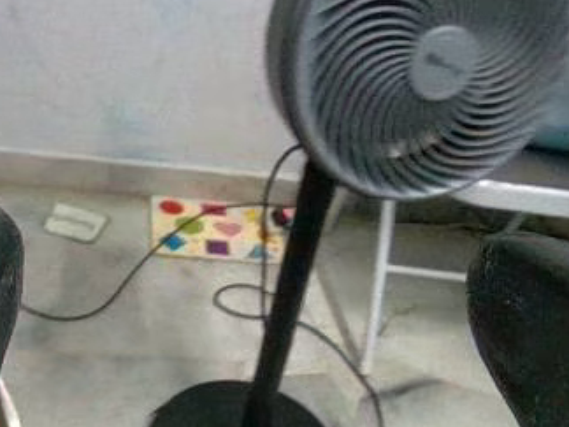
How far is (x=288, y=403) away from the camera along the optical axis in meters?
1.097

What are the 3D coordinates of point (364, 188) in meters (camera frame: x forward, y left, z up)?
(0.636, -0.067, 0.021)

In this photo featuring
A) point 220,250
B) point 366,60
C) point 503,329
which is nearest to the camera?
point 503,329

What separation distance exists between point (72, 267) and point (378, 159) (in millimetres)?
786

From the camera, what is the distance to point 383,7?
1.862ft

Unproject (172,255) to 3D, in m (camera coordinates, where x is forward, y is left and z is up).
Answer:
(1.351, 0.215, -0.081)

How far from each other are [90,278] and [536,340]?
47.98 inches

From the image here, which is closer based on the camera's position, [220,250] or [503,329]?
[503,329]

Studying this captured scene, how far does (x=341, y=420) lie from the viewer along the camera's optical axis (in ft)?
3.700

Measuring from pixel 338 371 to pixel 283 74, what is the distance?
2.435ft

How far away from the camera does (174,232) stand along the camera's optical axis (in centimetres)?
140.7

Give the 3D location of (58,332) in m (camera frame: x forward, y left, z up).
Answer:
(1.124, 0.366, -0.194)

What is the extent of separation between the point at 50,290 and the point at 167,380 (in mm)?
270

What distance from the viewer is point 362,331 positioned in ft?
4.289

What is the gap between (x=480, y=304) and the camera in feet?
0.344

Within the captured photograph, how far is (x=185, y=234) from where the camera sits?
1.415m

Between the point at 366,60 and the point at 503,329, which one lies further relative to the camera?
the point at 366,60

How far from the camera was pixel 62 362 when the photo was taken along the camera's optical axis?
3.538 feet

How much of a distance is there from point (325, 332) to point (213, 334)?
205mm

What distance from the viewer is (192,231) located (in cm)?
142.5

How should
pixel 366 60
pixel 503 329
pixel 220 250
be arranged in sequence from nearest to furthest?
1. pixel 503 329
2. pixel 366 60
3. pixel 220 250

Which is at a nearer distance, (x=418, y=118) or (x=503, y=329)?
(x=503, y=329)
